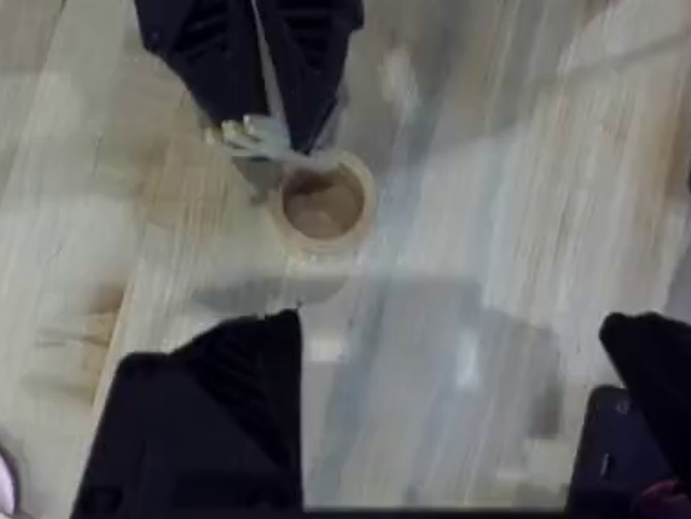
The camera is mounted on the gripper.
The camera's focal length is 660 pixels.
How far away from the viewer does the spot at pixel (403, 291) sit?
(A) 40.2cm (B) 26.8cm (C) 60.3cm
A
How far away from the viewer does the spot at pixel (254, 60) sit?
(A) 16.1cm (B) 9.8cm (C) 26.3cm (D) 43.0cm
C
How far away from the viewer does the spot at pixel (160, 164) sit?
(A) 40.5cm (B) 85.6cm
A
